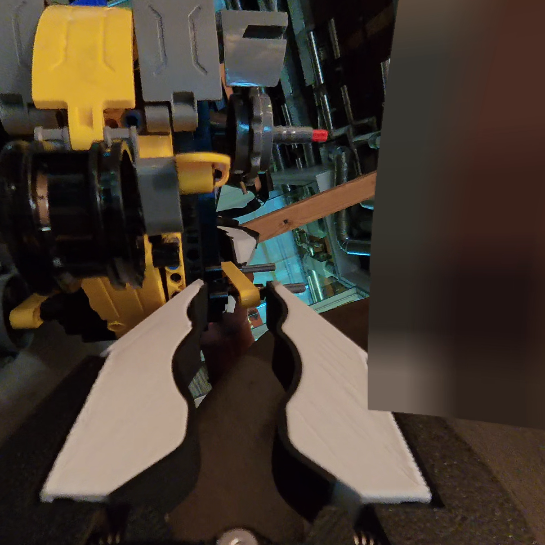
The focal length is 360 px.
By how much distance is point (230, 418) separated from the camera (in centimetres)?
26.5

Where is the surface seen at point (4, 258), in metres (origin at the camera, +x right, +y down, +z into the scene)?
(-0.136, -0.006, 0.175)

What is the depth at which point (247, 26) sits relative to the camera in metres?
0.131

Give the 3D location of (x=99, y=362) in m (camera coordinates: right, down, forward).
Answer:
(-0.045, 0.023, 0.087)

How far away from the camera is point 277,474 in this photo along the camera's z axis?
75mm

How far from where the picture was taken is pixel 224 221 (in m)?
0.311

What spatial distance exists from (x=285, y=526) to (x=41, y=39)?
24.1cm

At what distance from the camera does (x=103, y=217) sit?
84 millimetres

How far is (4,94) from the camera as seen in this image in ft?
0.350

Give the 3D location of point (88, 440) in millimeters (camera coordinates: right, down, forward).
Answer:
(-37, 34, 65)

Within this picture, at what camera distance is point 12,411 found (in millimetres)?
132

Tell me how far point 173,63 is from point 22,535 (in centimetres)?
12.3

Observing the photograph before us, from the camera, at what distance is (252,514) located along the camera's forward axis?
19.7 centimetres

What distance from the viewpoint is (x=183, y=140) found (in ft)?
0.434

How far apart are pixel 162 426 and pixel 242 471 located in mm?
181
